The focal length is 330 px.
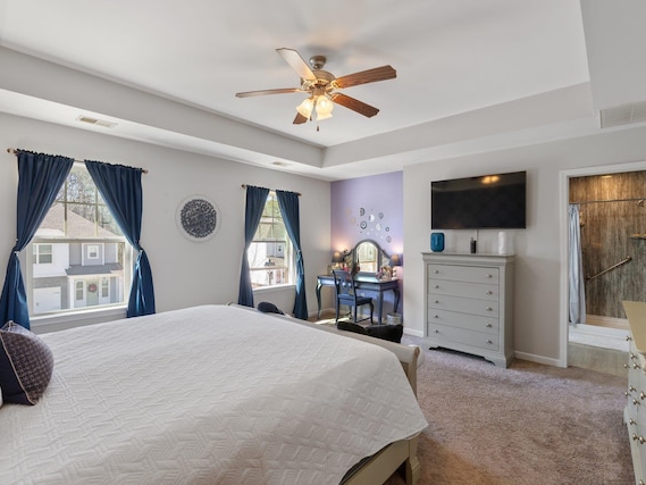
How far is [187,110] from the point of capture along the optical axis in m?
3.37

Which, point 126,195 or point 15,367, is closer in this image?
point 15,367

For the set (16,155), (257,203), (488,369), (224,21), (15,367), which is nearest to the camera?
(15,367)

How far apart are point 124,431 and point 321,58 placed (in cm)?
246

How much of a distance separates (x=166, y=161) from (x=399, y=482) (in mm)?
3745

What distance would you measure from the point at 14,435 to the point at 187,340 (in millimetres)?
951

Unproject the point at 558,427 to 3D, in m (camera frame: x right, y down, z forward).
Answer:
(1.67, 1.32, 2.39)

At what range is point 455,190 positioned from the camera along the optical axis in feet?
13.5

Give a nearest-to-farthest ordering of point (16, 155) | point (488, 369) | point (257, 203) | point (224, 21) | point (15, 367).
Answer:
point (15, 367) → point (224, 21) → point (16, 155) → point (488, 369) → point (257, 203)

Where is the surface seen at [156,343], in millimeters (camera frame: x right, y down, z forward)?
(-972, 588, 1929)

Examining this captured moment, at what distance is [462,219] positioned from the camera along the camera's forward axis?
4055mm

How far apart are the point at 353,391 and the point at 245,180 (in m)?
3.67

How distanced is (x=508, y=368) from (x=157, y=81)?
4.33 meters

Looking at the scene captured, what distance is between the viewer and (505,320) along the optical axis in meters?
3.54

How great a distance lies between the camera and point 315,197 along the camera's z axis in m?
5.66

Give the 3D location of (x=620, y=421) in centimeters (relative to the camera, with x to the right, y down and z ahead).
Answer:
(216, 131, 244)

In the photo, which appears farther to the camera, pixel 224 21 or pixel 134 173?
pixel 134 173

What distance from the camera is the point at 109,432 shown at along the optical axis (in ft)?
3.51

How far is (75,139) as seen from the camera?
3.21m

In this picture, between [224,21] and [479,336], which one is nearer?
[224,21]

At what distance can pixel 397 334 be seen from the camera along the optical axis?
245 centimetres

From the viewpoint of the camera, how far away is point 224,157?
4293 millimetres

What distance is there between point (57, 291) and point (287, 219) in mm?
2933
